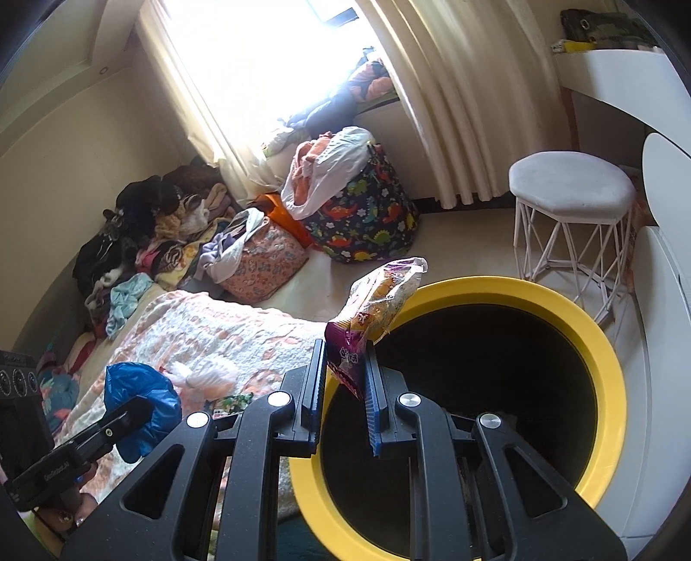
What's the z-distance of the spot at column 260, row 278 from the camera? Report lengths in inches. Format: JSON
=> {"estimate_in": 56.1}
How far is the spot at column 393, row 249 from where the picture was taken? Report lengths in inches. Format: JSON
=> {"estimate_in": 46.5}
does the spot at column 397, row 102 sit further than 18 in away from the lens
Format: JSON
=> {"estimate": true}
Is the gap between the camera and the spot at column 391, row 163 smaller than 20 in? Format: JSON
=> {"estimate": false}
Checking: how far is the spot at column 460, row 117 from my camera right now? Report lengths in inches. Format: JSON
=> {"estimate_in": 31.8}
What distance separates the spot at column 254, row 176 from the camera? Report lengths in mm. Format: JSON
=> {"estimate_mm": 1569}
